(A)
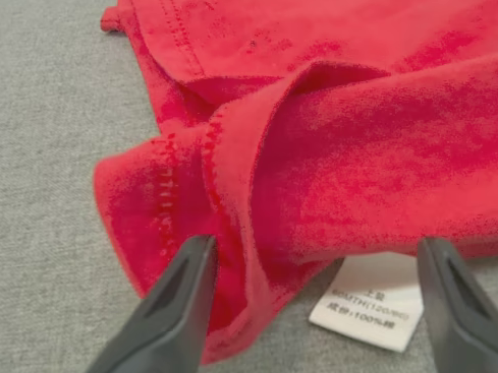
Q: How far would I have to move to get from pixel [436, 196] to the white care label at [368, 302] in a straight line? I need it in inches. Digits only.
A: 1.3
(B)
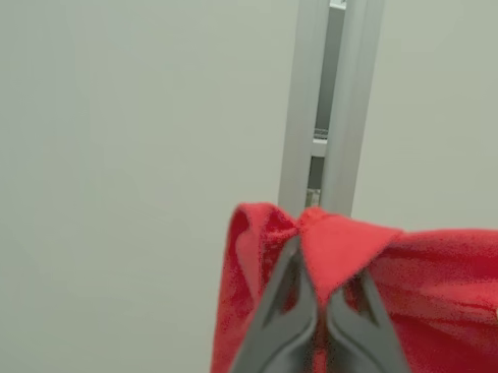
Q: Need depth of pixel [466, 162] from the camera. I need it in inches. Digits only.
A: 22.6
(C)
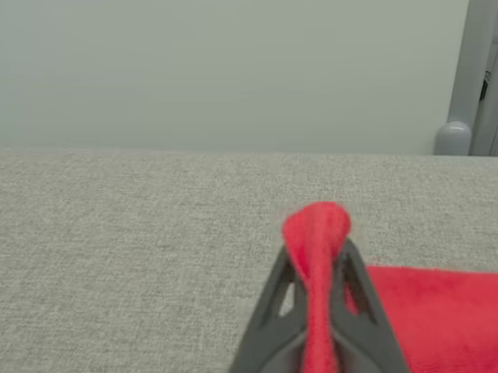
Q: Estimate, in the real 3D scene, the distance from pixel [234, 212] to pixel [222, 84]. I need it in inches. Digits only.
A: 13.1
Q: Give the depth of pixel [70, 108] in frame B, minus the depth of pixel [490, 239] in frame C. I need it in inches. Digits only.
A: 11.7
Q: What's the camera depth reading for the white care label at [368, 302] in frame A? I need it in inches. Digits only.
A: 5.0
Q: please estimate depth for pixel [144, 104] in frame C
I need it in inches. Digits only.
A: 22.3
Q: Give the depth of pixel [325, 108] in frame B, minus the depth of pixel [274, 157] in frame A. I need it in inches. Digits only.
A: 16.6
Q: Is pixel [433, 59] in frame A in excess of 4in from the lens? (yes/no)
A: yes
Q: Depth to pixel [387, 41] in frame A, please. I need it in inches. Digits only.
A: 7.2
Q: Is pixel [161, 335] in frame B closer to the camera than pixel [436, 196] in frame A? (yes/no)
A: no
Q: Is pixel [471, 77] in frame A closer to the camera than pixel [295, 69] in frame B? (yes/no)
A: yes
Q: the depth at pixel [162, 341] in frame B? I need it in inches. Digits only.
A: 21.2
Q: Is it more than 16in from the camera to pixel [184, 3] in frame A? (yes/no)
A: no
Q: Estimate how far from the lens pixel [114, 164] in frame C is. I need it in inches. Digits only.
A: 11.6
